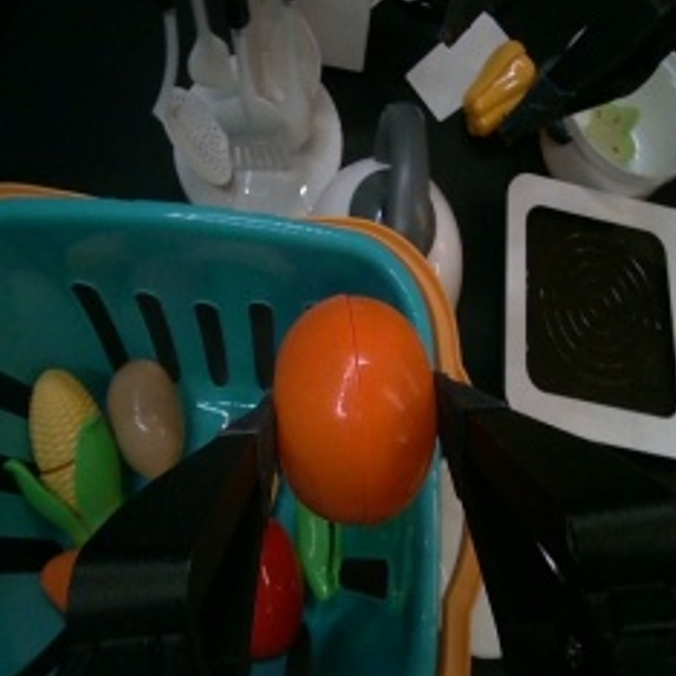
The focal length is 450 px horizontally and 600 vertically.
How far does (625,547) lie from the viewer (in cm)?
7.1

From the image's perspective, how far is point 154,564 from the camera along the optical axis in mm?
71

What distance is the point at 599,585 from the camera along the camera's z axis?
0.071m

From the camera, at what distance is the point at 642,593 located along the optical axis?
7.1 cm

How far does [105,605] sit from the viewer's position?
0.070 meters
